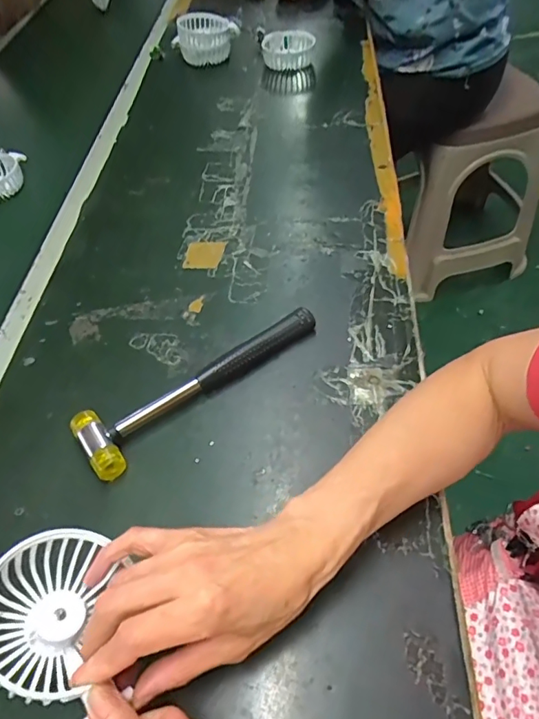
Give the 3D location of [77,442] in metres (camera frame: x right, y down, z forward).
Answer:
(-0.165, 0.071, 0.420)

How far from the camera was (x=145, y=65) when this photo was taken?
86.9 cm

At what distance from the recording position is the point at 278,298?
0.521 m

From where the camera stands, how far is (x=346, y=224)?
58.7 cm

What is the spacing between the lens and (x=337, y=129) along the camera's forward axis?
0.718 metres

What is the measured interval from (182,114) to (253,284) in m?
0.432

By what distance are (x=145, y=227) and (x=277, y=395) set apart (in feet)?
0.980

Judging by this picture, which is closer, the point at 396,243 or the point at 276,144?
the point at 396,243

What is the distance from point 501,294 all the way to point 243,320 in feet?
3.669

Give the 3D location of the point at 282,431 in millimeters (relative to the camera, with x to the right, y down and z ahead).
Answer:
(11, 62, 420)

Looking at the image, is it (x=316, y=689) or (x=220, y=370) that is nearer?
(x=316, y=689)

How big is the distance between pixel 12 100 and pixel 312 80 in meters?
0.782

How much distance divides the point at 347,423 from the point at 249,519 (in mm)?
117

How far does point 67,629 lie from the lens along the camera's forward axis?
285 millimetres

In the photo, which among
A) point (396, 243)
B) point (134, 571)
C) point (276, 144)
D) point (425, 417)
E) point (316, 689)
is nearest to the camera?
point (134, 571)

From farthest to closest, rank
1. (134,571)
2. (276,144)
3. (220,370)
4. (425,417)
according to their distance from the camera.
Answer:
(276,144) > (220,370) > (425,417) > (134,571)

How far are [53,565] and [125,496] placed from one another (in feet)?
0.312

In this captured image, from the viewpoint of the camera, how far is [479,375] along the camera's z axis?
14.15 inches

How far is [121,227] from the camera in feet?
1.997

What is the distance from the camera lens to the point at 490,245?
130.2 cm

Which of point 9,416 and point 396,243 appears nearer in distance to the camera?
point 9,416

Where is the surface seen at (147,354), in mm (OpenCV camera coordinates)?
(-121, -5, 486)

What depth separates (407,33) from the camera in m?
1.026
